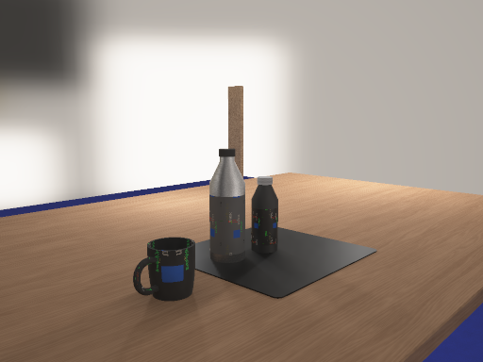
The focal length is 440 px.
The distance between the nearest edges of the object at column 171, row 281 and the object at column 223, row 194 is 0.109 m.
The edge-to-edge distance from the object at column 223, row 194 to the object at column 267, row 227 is 0.028 m.
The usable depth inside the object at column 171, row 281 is 0.073 m.
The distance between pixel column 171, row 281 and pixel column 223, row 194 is 0.199 m.
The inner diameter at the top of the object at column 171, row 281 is 0.065 m.
